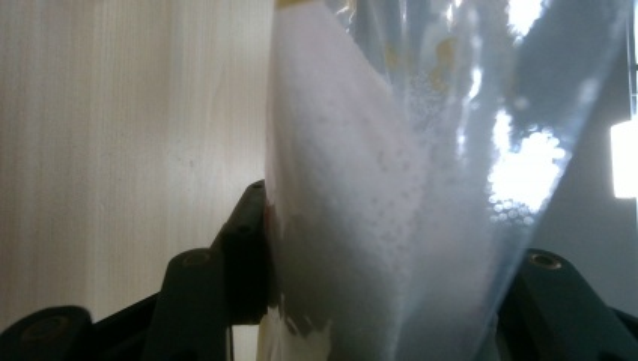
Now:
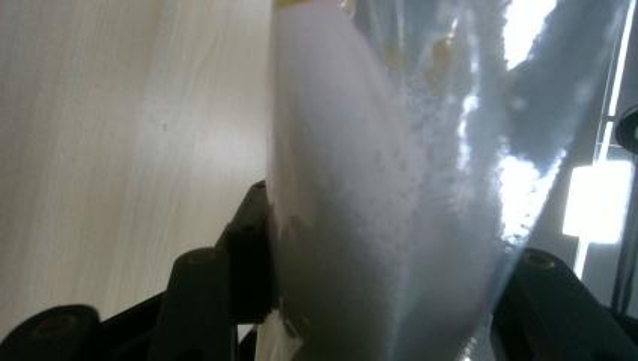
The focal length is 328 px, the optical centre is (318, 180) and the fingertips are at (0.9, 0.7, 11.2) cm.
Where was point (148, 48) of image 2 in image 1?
[163, 91]
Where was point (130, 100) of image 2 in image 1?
[155, 143]
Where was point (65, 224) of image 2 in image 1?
[116, 273]
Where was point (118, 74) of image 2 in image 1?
[140, 121]
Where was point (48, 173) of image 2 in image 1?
[93, 226]
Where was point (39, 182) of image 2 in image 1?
[87, 236]
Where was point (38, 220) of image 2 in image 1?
[91, 272]
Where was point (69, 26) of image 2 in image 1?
[90, 83]
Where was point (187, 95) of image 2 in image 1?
[206, 129]
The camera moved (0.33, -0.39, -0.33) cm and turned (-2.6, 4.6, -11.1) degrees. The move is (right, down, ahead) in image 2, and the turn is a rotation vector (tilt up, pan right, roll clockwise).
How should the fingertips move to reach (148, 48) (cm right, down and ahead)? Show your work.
In image 1: (163, 91)
Lens distortion: small, but there's too little parallax to triangulate reliably
Estimated depth: about 19.2 cm
Right of the camera = (x - centre x) * depth / focal length = (148 - 318) * 19.2 / 328 = -10.0 cm
Down from the camera = (y - centre y) * depth / focal length = (48 - 180) * 19.2 / 328 = -7.7 cm
From the fingertips = (right, down, depth) - fingertips = (-10.0, -7.7, 19.2) - (0.9, 0.7, 11.2) = (-10.9, -8.4, 8.0) cm
If I closed now, would that point be between the fingertips? no
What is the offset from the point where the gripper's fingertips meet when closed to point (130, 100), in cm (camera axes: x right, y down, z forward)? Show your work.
In image 1: (155, 143)
Lens distortion: small
With the camera's turn undone = (155, 143) rotated by (2.6, -4.6, 11.1) degrees = (132, 91)
Shift in y = 91 - 100 = -9 px, too small to triangulate
Estimated depth: about 18.5 cm
Right of the camera = (x - centre x) * depth / focal length = (130 - 318) * 18.5 / 328 = -10.6 cm
Down from the camera = (y - centre y) * depth / focal length = (100 - 180) * 18.5 / 328 = -4.5 cm
From the fingertips = (right, down, depth) - fingertips = (-10.6, -4.5, 18.5) - (0.9, 0.7, 11.2) = (-11.5, -5.2, 7.3) cm
If I closed now, would that point be between the fingertips? no
